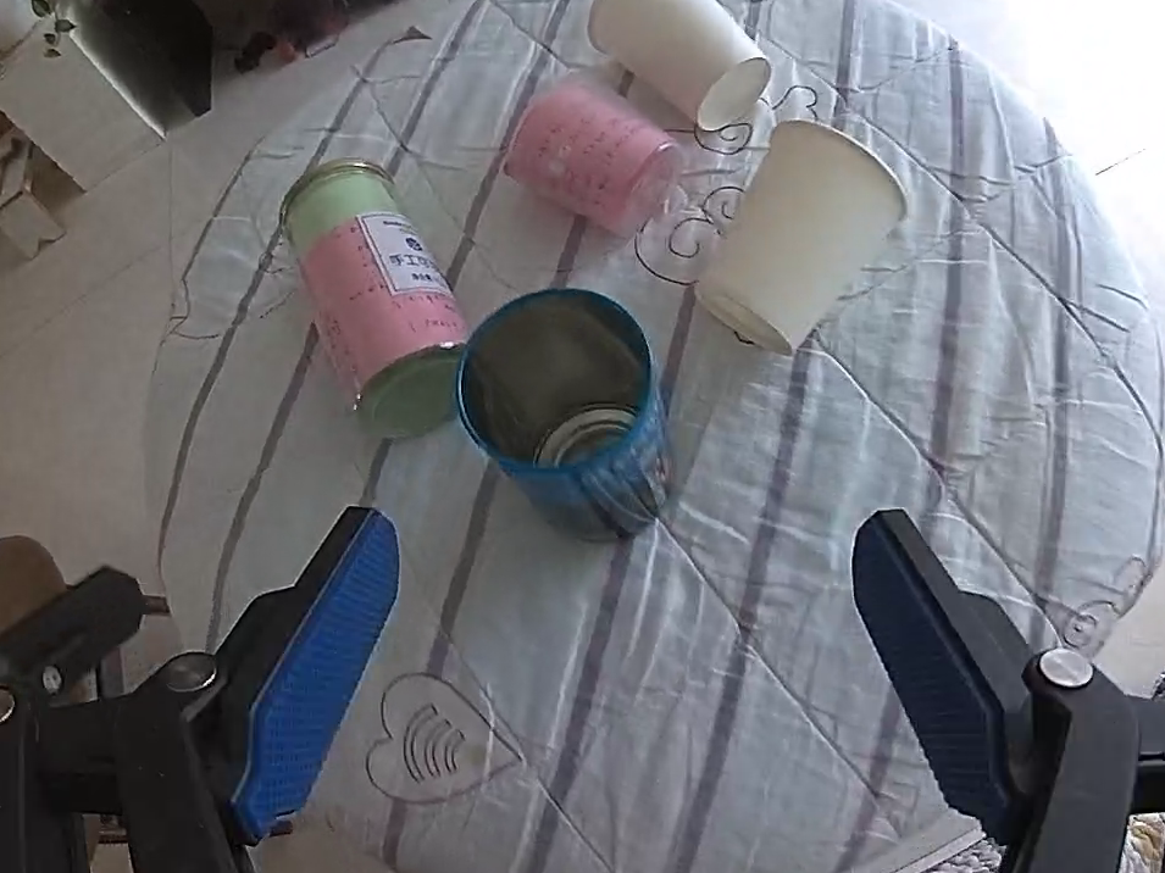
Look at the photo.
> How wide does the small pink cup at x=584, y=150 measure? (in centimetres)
My estimate is 8.0cm.
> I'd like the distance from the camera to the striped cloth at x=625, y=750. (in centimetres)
28.2cm or so.
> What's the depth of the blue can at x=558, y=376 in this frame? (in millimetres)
It's 263mm away.
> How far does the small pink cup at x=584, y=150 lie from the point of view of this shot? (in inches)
Roughly 14.0in from the viewpoint.
